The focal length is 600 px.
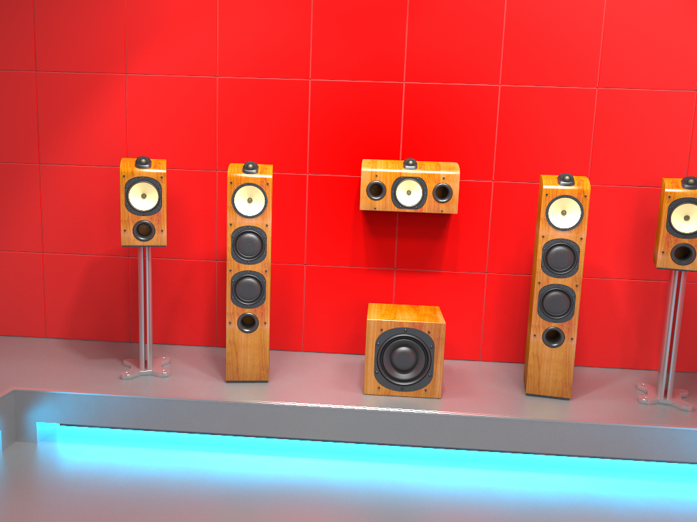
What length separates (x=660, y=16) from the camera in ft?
10.0

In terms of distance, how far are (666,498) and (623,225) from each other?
140cm

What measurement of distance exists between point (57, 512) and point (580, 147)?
9.55 ft

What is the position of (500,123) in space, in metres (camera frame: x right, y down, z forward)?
(0.80, -0.73, 3.18)

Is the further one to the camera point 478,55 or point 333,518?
point 478,55

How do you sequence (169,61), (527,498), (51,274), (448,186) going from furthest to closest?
(51,274), (169,61), (448,186), (527,498)

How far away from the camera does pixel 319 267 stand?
11.0ft

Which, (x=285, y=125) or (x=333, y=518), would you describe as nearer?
(x=333, y=518)

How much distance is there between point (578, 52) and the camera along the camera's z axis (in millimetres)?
3110

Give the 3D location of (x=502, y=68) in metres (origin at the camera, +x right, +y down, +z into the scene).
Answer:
(0.80, -1.00, 3.14)

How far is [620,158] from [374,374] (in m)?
1.73

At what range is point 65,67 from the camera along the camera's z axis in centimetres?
327

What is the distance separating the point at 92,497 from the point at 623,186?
290cm

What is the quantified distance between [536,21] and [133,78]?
2.14 m

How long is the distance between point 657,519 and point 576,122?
1.92 metres

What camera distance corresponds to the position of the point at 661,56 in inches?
122

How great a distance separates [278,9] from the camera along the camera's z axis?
3166 millimetres

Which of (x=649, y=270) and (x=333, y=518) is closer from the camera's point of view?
(x=333, y=518)

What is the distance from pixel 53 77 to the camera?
3.29 metres

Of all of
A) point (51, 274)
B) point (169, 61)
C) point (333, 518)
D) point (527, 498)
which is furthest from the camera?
point (51, 274)

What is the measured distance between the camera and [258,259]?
2811 mm

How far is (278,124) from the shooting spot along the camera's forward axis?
10.7 feet

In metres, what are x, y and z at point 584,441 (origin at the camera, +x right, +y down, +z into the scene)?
(1.01, 0.78, 2.59)
